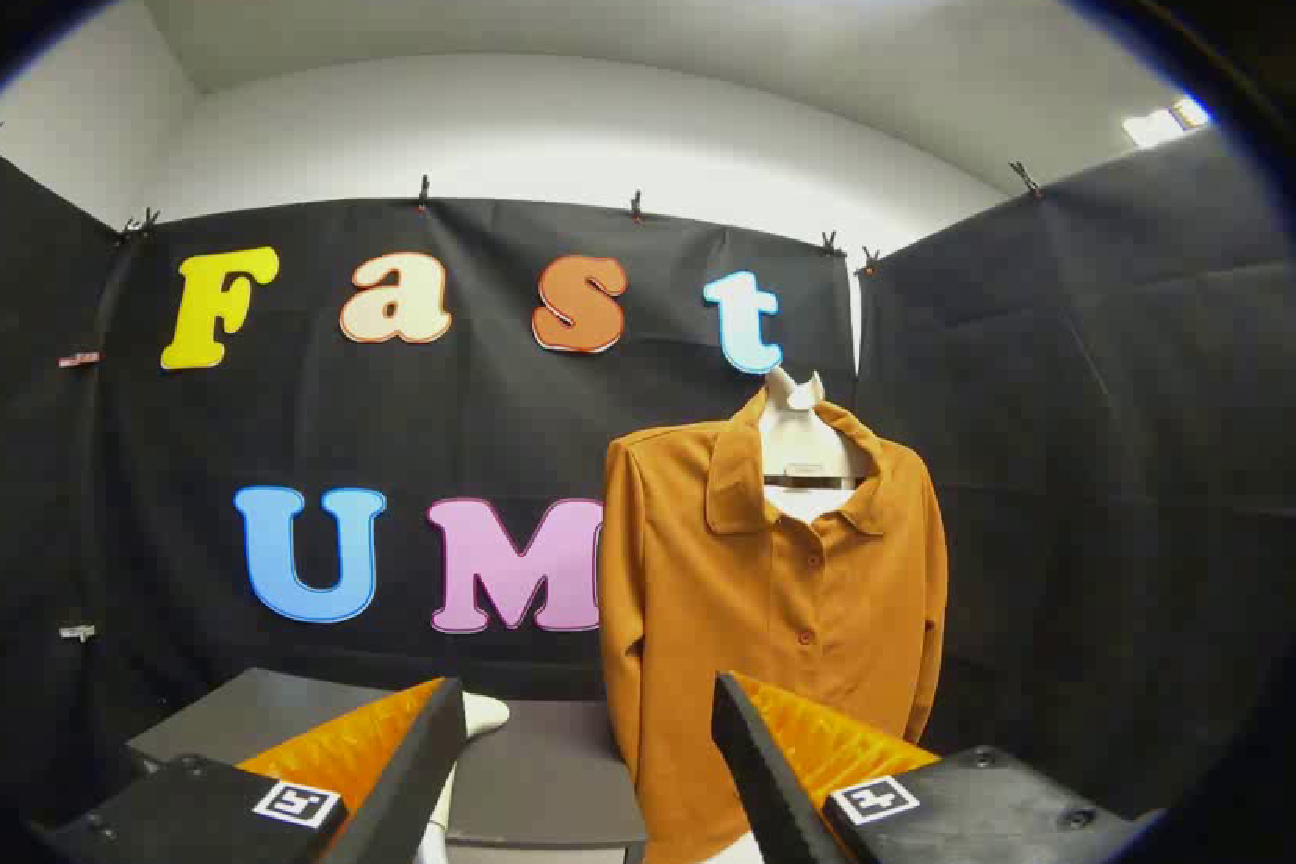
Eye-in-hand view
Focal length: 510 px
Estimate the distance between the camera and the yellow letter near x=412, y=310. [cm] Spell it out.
Ninety-four centimetres
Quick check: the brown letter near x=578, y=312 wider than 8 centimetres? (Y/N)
Y
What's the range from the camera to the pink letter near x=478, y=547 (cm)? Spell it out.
Ninety-five centimetres
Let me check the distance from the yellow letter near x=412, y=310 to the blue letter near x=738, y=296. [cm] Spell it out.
Seventy-three centimetres
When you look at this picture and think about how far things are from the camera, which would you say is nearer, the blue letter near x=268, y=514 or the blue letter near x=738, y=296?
The blue letter near x=268, y=514
